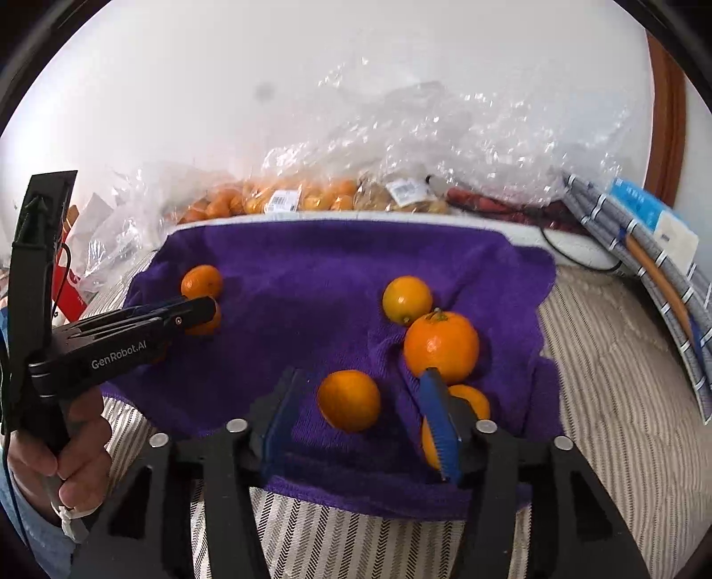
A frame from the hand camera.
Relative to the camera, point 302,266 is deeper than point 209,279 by 34 millimeters.
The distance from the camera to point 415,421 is 135 millimeters.
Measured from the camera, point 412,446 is 126 millimeters away.
